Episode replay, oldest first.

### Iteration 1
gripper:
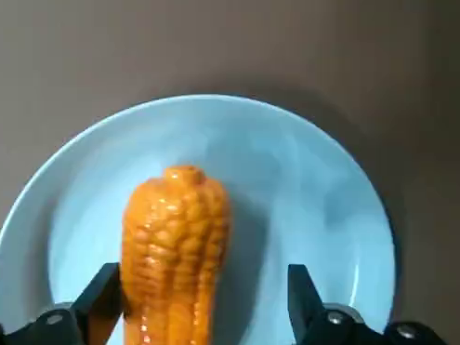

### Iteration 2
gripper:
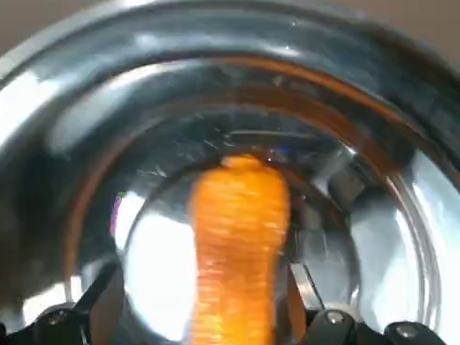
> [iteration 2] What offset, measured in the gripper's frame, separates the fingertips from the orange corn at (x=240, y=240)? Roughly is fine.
15 millimeters to the right, 10 millimeters up and 12 millimeters forward.
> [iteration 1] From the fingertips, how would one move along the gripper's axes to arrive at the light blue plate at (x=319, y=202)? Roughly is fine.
55 millimeters to the right, 24 millimeters up and 28 millimeters forward.
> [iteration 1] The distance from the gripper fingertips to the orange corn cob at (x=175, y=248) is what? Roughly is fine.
29 millimeters.
